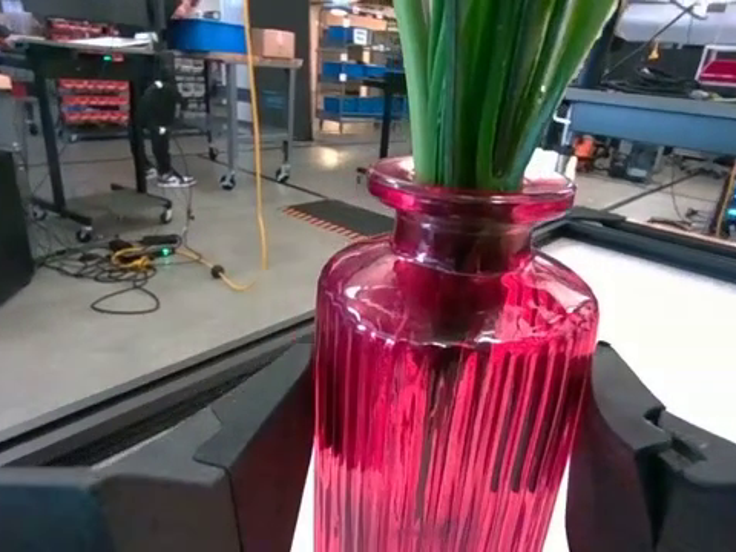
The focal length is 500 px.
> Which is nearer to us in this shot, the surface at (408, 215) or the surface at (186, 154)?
surface at (408, 215)
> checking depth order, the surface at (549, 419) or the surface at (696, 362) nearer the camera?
surface at (549, 419)
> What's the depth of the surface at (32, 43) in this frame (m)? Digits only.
2.38
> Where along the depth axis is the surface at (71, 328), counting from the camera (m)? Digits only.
1.85
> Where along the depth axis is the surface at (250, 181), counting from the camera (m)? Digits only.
4.01
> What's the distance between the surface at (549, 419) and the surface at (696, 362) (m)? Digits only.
0.28
